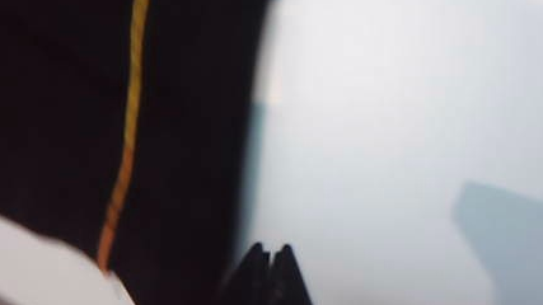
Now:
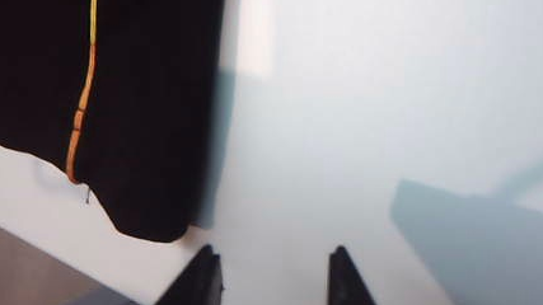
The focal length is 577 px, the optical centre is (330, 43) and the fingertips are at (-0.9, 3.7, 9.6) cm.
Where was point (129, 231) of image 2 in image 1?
out of view
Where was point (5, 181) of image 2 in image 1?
[36, 268]
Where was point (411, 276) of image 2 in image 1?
out of view
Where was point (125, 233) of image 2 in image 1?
out of view
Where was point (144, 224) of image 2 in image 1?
out of view
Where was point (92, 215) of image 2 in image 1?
out of view
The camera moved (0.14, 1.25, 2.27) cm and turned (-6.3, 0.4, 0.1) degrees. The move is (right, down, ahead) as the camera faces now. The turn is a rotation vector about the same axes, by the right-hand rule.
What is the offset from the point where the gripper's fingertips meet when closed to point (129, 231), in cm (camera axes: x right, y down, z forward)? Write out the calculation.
In image 1: out of view, so can't triangulate
Estimated depth ≈ 16.0 cm
Right of the camera = (x − centre x) × depth / focal length = (129 − 330) × 16.0 / 577 = -5.6 cm
Down from the camera = (y − centre y) × depth / focal length = (231 − 43) × 16.0 / 577 = 5.2 cm
Offset = (right, down, depth) − fingertips = (-5.6, 5.2, 16.0) − (-0.9, 3.7, 9.6) = (-4.7, 1.5, 6.4) cm
Between the fingers? no
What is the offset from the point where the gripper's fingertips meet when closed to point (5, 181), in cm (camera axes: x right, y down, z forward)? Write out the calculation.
In image 1: (36, 268)
Lens distortion: small
With the camera's turn undone = (36, 268) rotated by (6.3, -0.4, -0.1) degrees = (42, 199)
Shift in x = 42 − 5 = 37 px
Pixels from centre = 42 − 330 = -288 px
Depth = (focal length × move right − pixels from centre × move ahead) / shift = (577 × 0.14 − (-288) × 2.27) / 37 = (80.78 − (-653.76)) / 37 = 734.54 / 37 = 19.9 cm
Right of the camera = (x − centre x) × depth / focal length = (5 − 330) × 19.9 / 577 = -11.2 cm
Down from the camera = (y − centre y) × depth / focal length = (181 − 43) × 19.9 / 577 = 4.8 cm
Offset = (right, down, depth) − fingertips = (-11.2, 4.8, 19.9) − (-0.9, 3.7, 9.6) = (-10.3, 1.1, 10.3) cm
Between the fingers? no
